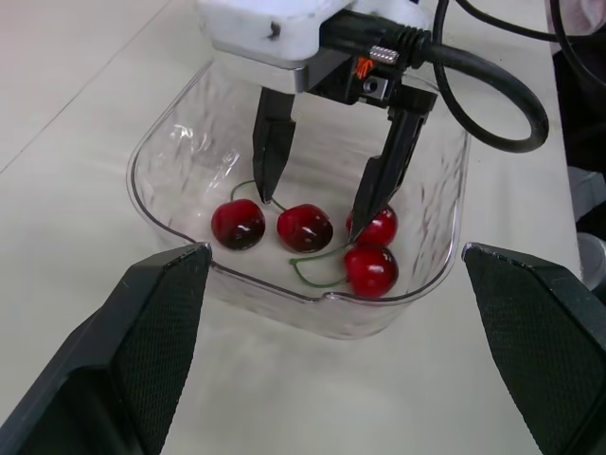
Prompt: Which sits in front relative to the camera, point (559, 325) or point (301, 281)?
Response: point (559, 325)

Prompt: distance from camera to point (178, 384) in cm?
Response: 7.8

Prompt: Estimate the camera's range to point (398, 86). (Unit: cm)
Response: 16.4

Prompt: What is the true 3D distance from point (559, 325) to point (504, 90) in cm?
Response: 7.6

